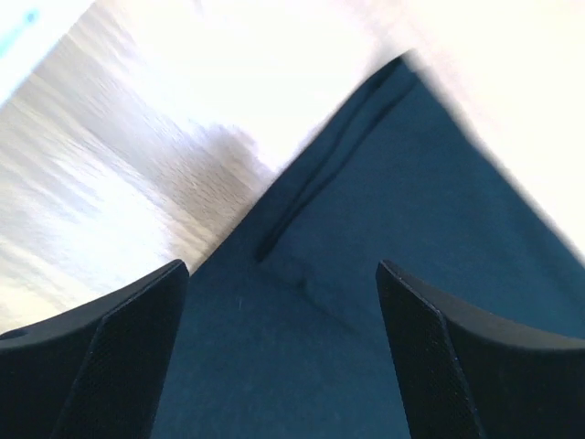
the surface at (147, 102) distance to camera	7.2 in
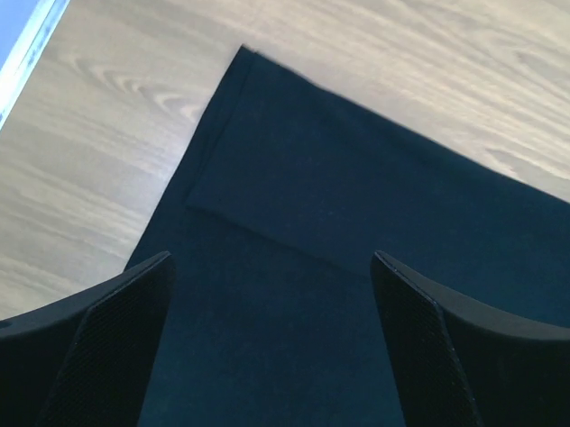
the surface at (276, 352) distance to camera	10.8 in
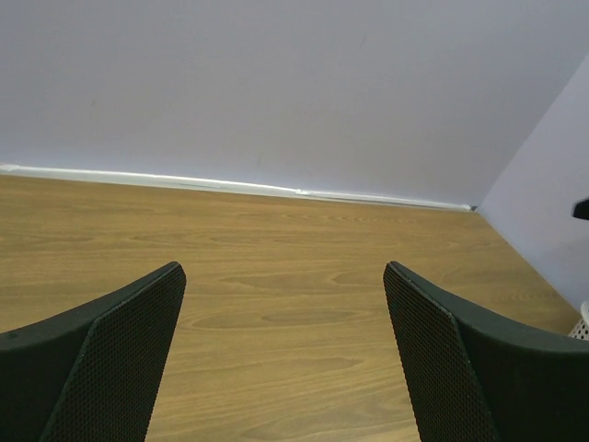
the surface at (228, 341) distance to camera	18.3 in
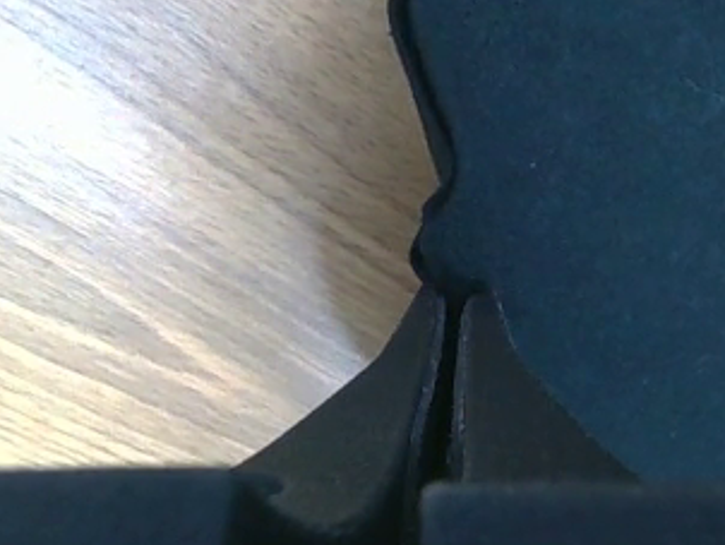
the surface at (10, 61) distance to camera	6.9 in
